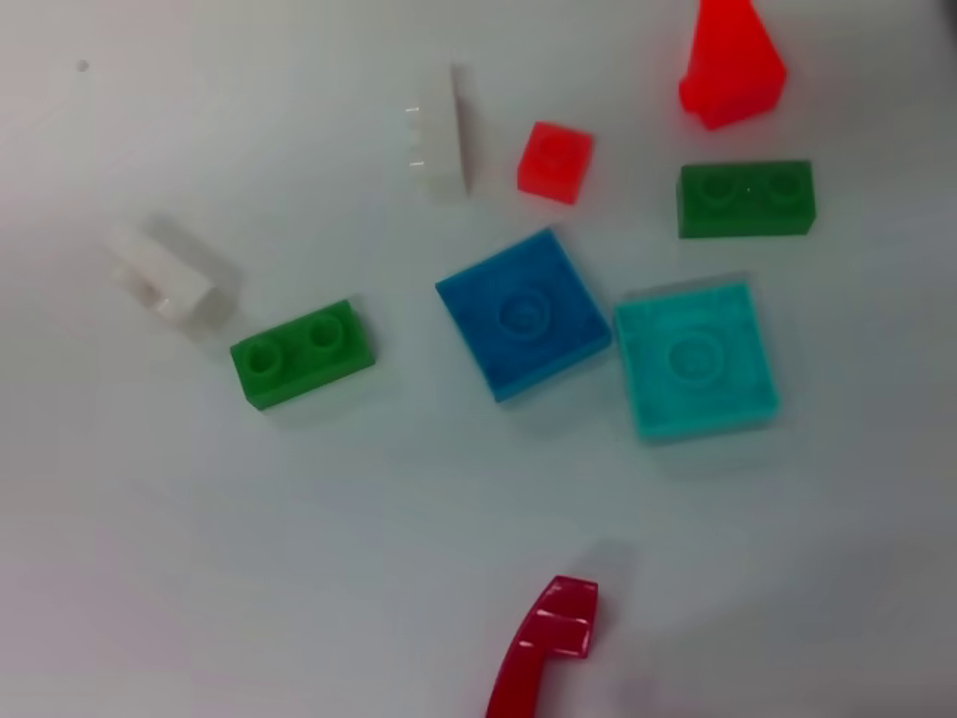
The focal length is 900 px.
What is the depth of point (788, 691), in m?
0.20
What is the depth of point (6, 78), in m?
0.26
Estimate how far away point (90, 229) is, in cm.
24.6
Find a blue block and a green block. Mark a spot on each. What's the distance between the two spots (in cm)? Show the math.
Blue block: pixel (524, 310), depth ≈ 21.9 cm
Green block: pixel (290, 359), depth ≈ 22.0 cm
Difference across the image ≈ 5.8 cm
Depth difference = 22.0 - 21.9 = 0.1 cm
Total distance = √(difference across the image² + depth difference²) = √(5.8² + 0.1²) = 5.8 cm
